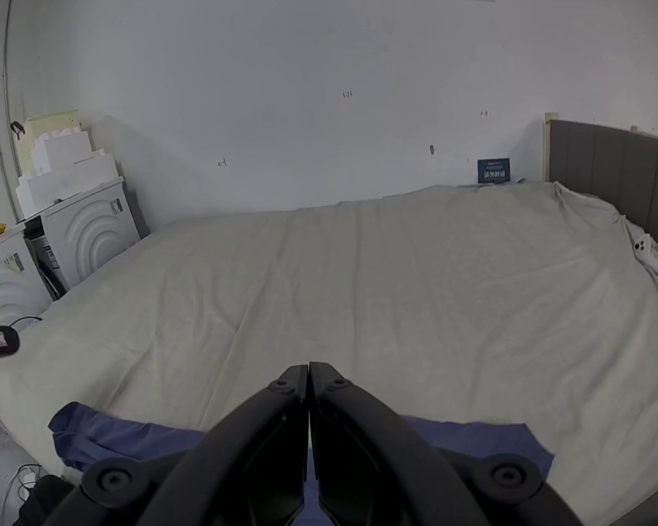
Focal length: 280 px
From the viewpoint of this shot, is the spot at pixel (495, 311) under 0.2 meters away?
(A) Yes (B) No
B
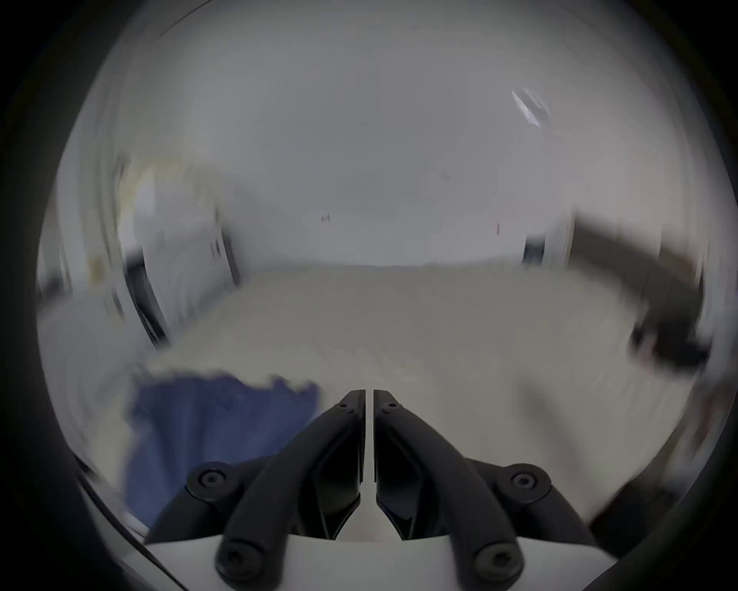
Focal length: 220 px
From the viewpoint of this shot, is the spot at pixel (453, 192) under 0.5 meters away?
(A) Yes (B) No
B
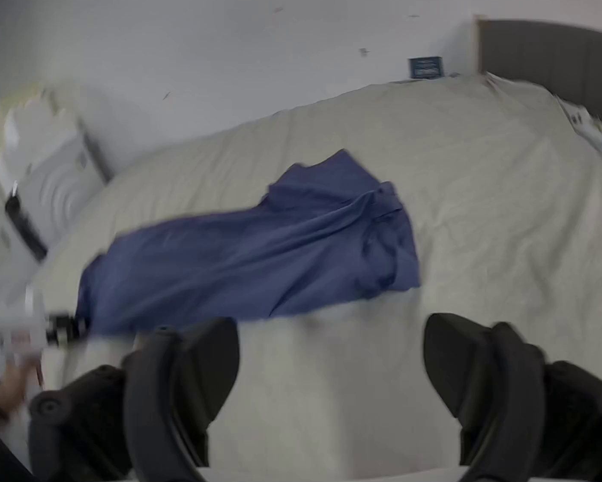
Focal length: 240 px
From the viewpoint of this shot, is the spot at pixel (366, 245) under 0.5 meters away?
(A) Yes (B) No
A
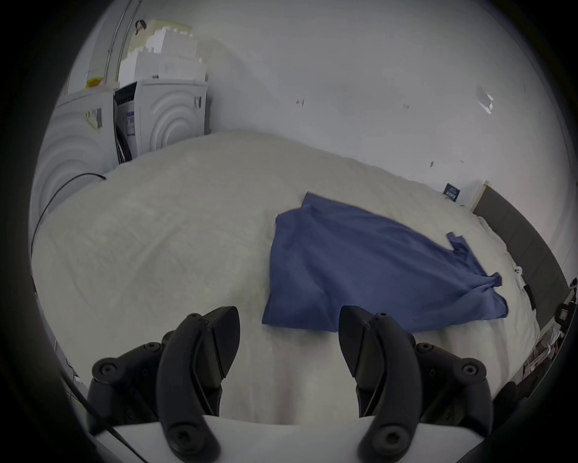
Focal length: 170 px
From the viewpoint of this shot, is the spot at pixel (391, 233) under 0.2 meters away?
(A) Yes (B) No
B
